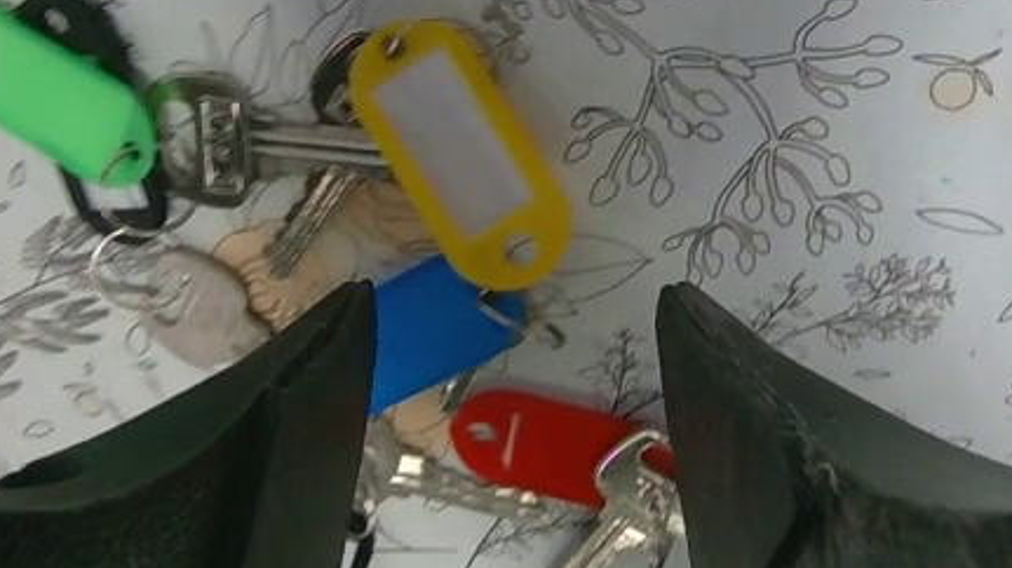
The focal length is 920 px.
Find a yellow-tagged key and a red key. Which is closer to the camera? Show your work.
Yellow-tagged key: at (484, 191), depth ≈ 15.3 cm
Red key: at (531, 442), depth ≈ 18.0 cm
Comparison: 15.3 < 18.0
Answer: yellow-tagged key
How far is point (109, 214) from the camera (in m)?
0.176
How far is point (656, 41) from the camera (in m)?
0.148
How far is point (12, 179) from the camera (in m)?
0.179
